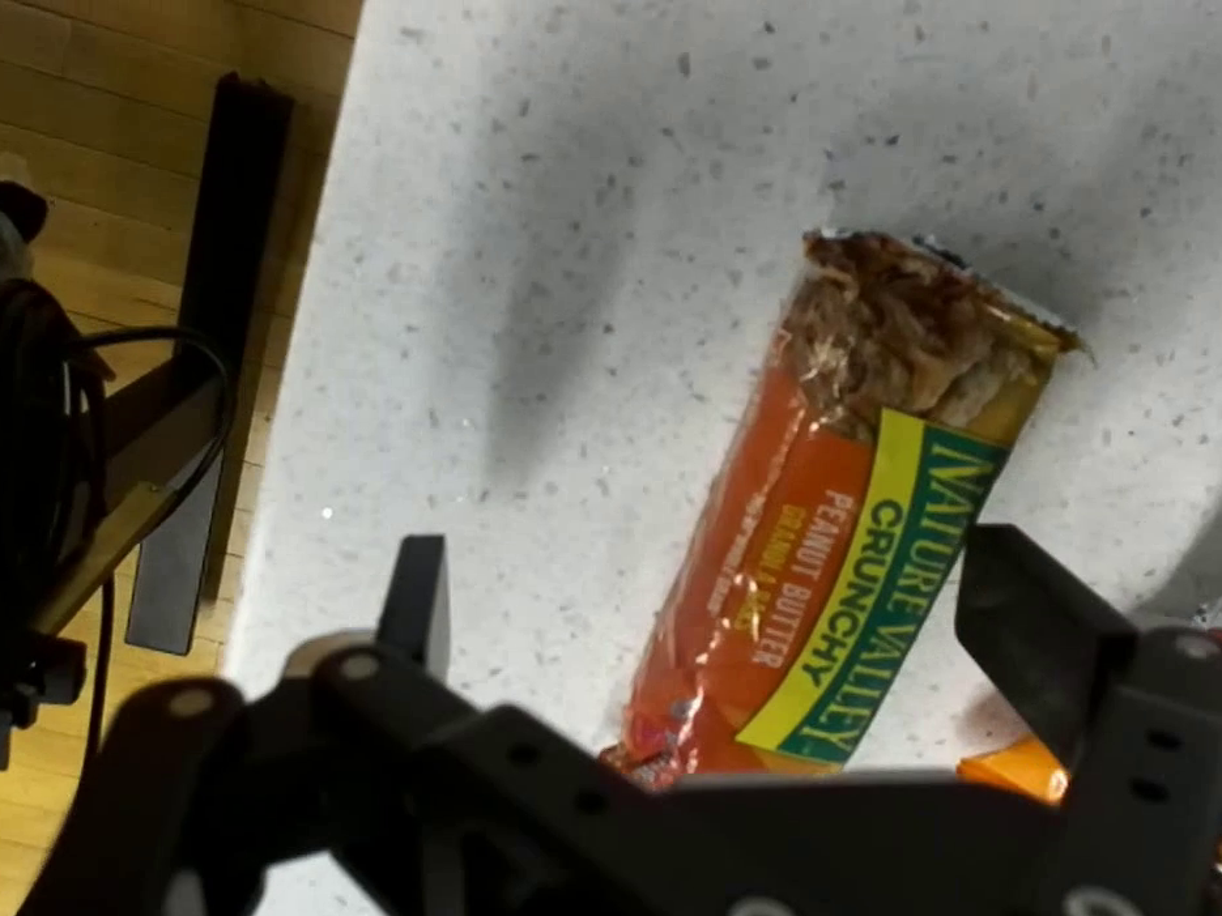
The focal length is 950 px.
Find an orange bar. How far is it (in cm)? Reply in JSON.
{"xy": [817, 523], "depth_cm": 16.5}
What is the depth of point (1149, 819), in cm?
7.8
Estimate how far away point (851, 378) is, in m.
0.158
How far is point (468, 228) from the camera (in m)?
0.173
